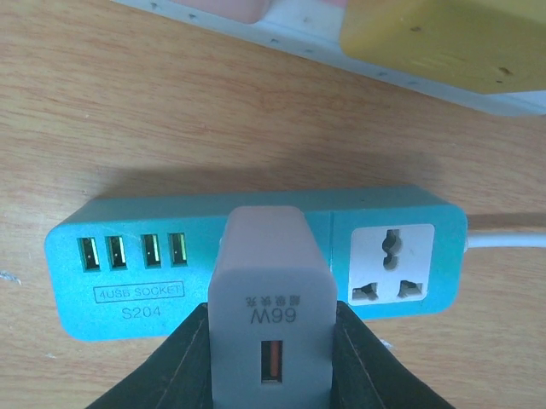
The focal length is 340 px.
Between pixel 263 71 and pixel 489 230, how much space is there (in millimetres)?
135

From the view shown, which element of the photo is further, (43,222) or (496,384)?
(496,384)

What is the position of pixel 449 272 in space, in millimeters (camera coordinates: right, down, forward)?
(73, 29, 136)

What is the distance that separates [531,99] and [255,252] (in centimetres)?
11.6

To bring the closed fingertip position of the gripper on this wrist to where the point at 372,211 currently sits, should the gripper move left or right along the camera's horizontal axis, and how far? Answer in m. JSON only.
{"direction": "right", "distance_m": 0.037}

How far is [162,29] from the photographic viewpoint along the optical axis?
12.9cm

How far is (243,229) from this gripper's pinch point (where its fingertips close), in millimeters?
27

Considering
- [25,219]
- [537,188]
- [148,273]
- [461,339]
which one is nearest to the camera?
[148,273]

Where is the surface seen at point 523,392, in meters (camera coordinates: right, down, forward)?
(0.152, 0.114, 0.199)

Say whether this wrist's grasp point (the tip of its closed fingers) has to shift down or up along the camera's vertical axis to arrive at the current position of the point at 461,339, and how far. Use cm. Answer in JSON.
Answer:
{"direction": "down", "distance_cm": 4.3}

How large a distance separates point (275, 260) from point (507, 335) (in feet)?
0.60

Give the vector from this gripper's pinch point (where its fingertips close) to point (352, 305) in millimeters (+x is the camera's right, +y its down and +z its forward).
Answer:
(33, 8, 40)

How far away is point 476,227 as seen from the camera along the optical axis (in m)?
0.17

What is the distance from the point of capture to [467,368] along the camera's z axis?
7.48 inches

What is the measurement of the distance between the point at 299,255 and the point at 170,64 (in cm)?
9.7

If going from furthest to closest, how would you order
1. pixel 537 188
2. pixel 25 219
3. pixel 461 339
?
pixel 461 339 > pixel 537 188 > pixel 25 219

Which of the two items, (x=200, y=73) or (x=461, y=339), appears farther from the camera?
(x=461, y=339)

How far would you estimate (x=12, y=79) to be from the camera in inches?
5.03

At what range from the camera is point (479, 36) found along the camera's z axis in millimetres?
66

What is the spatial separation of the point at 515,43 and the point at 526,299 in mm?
170

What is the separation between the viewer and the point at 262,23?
106 millimetres

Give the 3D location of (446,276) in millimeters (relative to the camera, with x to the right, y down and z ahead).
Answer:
(72, 30, 136)

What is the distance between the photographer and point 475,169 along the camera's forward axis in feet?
0.52

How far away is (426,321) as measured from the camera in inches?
7.02

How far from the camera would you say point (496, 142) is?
6.12 inches
